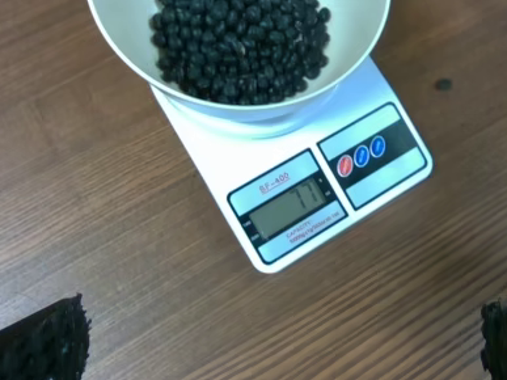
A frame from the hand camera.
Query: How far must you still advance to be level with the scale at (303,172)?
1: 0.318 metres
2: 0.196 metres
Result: 2
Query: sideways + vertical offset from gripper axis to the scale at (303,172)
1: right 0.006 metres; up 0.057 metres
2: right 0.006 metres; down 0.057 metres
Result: 2
